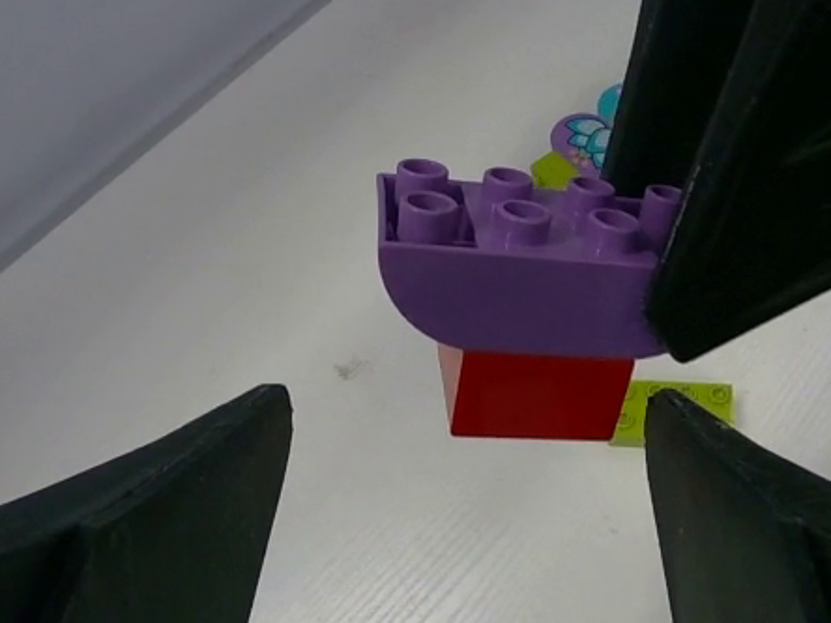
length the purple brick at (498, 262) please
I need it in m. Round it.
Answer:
0.04m
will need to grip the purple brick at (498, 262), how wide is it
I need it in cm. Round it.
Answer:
3cm
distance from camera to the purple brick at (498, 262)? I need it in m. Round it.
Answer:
0.11m
